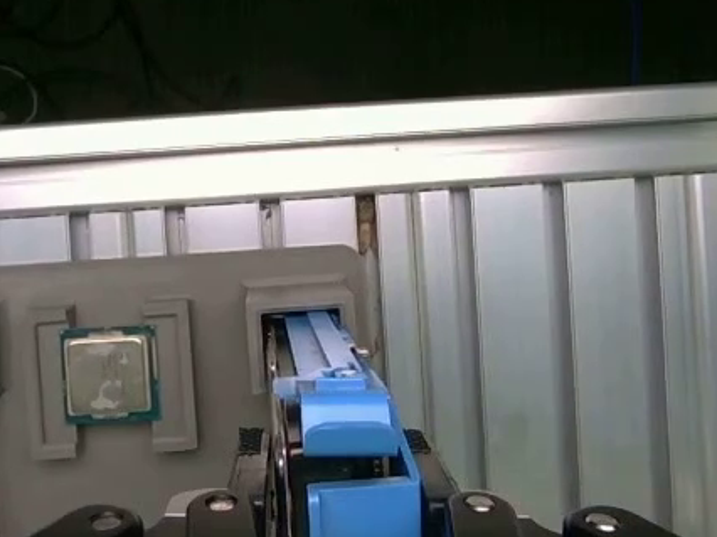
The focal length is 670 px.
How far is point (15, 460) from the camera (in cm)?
26.7
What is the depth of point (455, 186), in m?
0.280
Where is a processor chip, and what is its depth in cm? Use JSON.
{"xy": [111, 381], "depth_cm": 25.6}
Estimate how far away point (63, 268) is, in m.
0.269
